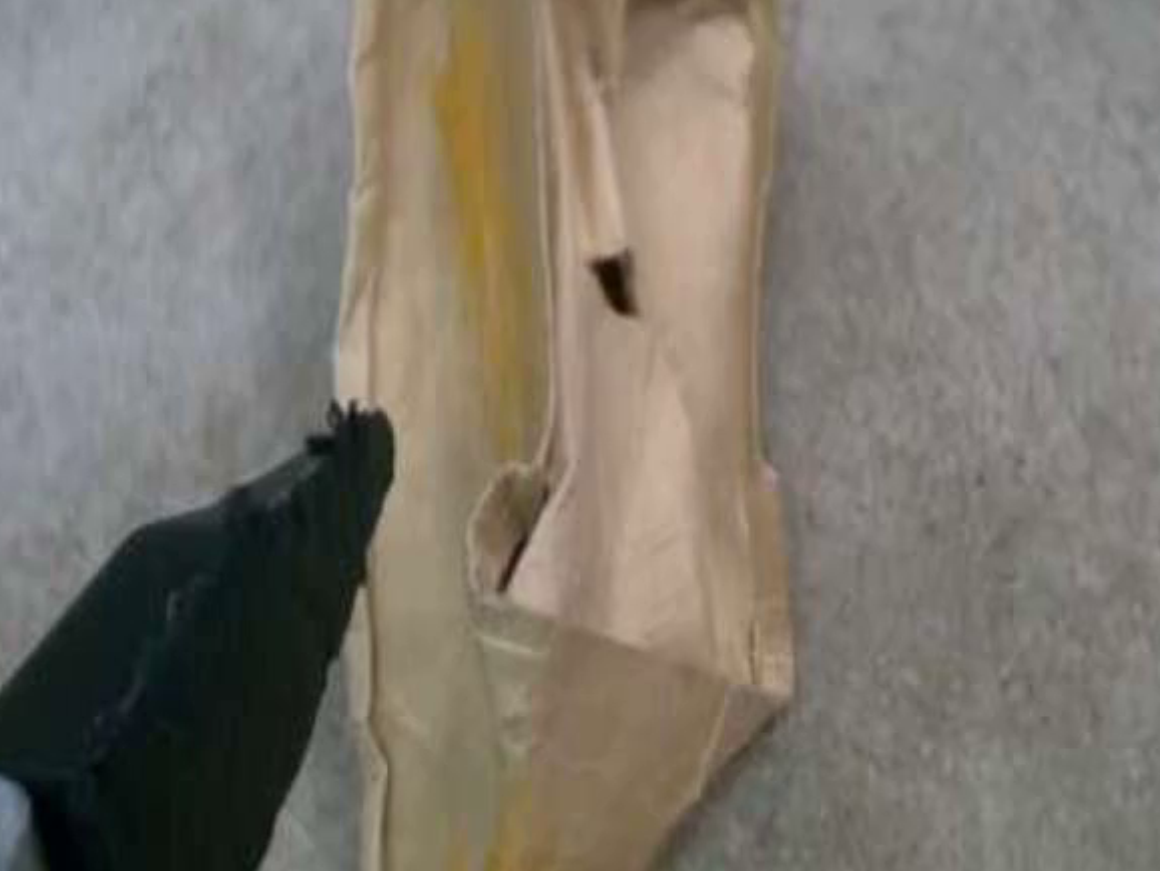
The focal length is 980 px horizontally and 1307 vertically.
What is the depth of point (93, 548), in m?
0.218
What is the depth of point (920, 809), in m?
0.203
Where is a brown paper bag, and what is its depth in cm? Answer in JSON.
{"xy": [566, 647], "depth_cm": 15.8}
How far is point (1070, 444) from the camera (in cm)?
22.6
